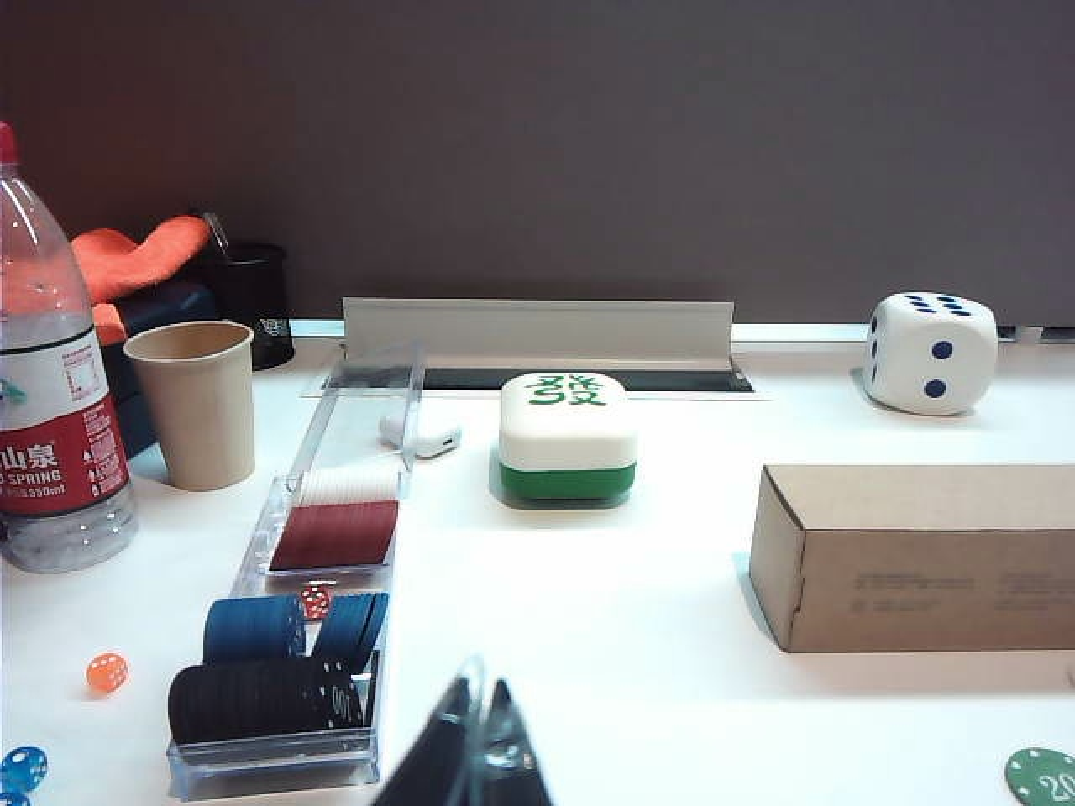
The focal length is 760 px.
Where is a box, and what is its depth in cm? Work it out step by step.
Position in the image: (924, 563)
Edges: (912, 465), (912, 650)
Size in the image = 650 − 465 = 185 px
Real size ≈ 9.0 cm
Depth = focal length × real size ÷ size in the image = 760 × 9.0 ÷ 185 = 37.0 cm
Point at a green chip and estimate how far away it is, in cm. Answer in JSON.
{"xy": [1045, 776], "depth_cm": 29.6}
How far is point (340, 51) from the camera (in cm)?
65.2
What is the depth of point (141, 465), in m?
0.53
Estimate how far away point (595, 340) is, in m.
0.73
